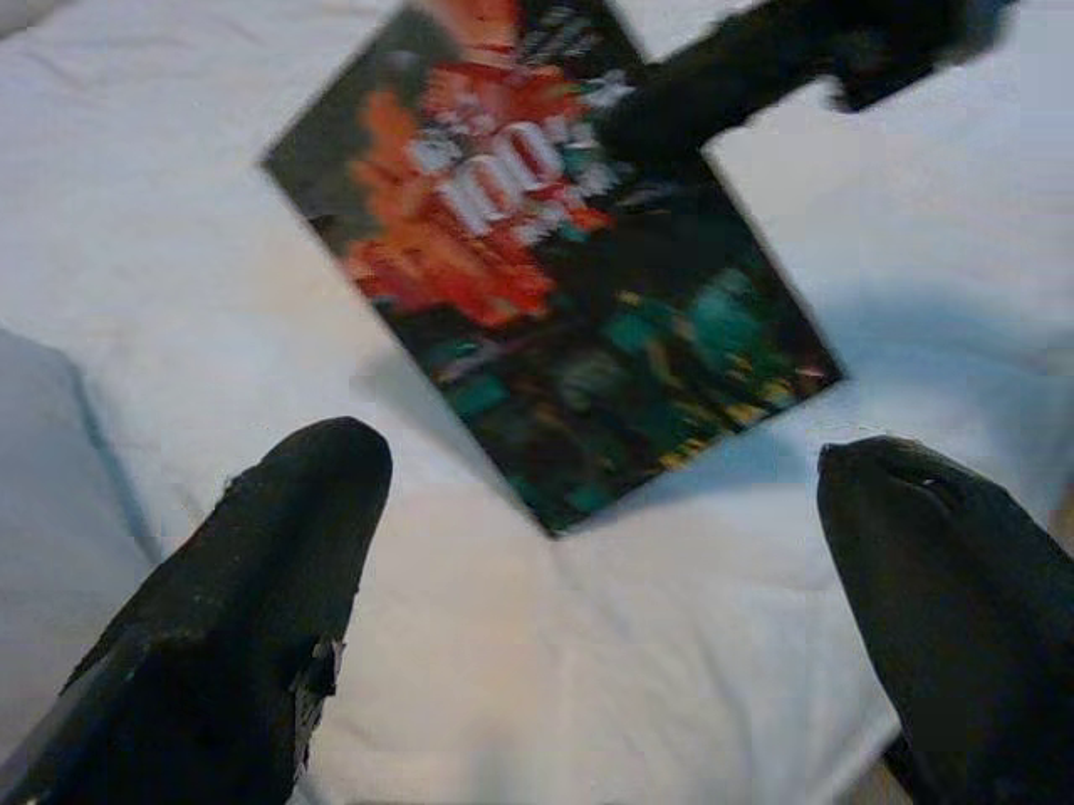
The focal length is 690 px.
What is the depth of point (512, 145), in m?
0.249
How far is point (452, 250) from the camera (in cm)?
27.3
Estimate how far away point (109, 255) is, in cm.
50.4
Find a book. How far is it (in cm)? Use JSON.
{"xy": [591, 302], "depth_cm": 26.8}
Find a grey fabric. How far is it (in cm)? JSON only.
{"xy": [72, 560], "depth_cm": 22.8}
